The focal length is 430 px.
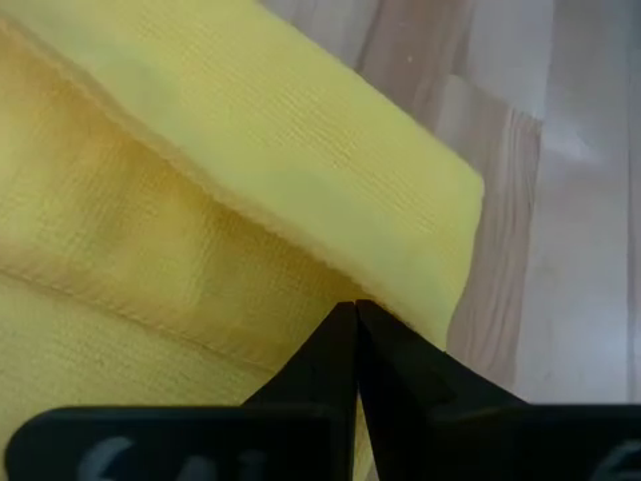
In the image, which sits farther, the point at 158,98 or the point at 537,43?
the point at 537,43

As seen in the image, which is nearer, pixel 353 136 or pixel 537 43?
pixel 353 136

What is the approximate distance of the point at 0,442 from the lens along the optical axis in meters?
0.08

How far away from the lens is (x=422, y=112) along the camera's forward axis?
15.5cm

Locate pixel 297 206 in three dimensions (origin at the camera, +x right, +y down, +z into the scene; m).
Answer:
(-0.006, -0.009, 0.109)

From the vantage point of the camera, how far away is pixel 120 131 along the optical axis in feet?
0.35

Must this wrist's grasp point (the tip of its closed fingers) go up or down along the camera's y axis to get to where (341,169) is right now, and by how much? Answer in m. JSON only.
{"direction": "up", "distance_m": 0.039}

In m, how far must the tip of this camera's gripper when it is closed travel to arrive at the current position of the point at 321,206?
0.03

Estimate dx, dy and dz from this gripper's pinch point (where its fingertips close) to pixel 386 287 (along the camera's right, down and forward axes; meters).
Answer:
(0.009, -0.008, 0.000)

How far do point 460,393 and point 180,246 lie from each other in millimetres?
71

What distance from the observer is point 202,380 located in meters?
0.10

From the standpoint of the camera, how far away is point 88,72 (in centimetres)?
10.1

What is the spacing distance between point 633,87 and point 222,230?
206 millimetres

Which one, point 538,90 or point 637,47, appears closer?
point 538,90

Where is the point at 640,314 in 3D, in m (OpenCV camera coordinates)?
(0.115, 0.027, 0.155)

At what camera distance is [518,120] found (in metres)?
0.17

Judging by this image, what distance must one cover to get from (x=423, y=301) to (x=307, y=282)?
0.03 m

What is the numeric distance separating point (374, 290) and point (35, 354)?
3.03 inches

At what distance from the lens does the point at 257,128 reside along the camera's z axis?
113 mm

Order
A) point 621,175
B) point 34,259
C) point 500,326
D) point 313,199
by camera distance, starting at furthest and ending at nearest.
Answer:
point 621,175 > point 500,326 > point 313,199 > point 34,259

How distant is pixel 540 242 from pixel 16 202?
0.509 feet

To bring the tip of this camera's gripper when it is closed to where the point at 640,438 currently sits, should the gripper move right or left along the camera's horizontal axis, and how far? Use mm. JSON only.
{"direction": "right", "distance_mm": 18}

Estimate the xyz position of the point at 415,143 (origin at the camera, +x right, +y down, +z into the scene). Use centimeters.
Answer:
(2.9, -2.9, 13.1)

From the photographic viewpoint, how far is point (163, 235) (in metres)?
0.10

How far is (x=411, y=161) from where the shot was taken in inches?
5.00

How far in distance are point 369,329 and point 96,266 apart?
0.06 m

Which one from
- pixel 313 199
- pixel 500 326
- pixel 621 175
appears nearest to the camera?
pixel 313 199
